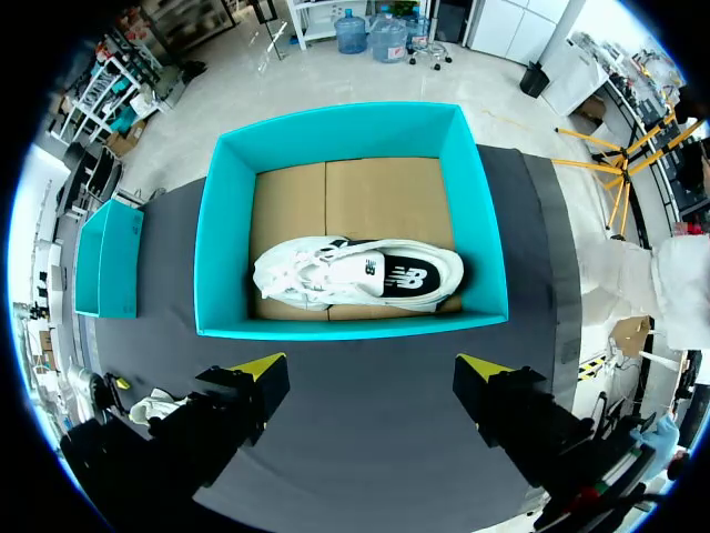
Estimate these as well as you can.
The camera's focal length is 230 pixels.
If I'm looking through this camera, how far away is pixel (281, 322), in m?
0.324 m.
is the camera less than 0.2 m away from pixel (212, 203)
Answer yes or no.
No.
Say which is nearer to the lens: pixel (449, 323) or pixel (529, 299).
Pixel (449, 323).
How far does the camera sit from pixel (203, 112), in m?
1.384 m.
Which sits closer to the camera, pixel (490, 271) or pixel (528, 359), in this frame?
Pixel (490, 271).
